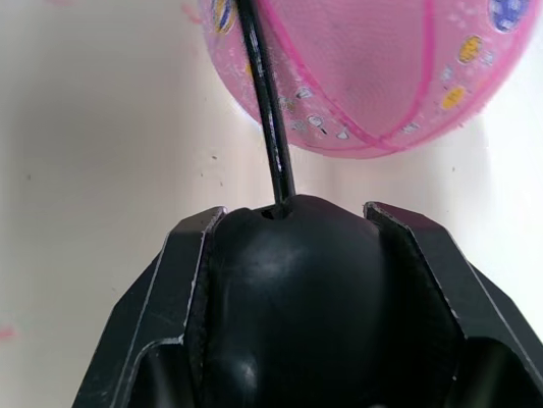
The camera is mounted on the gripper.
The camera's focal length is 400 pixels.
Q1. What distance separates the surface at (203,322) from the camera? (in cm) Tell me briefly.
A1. From where the picture was taken, the surface at (203,322) is about 6.7 cm away.

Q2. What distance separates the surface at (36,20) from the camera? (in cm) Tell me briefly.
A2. From where the picture was taken, the surface at (36,20) is about 23.6 cm away.

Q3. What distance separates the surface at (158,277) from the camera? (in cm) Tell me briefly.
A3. From where the picture was taken, the surface at (158,277) is about 6.7 cm away.

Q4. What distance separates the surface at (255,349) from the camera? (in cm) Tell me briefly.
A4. From where the picture was taken, the surface at (255,349) is about 6.3 cm away.

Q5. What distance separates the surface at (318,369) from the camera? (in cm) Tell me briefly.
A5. From where the picture was taken, the surface at (318,369) is about 6.3 cm away.

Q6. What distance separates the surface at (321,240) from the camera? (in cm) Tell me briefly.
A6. From where the picture was taken, the surface at (321,240) is about 7.4 cm away.

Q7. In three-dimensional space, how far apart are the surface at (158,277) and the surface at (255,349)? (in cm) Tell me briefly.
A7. A string stretched from the surface at (158,277) to the surface at (255,349) would measure 2.0 cm.

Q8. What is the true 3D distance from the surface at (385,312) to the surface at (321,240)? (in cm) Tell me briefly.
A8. Measured point to point, the surface at (385,312) and the surface at (321,240) are 1.6 cm apart.

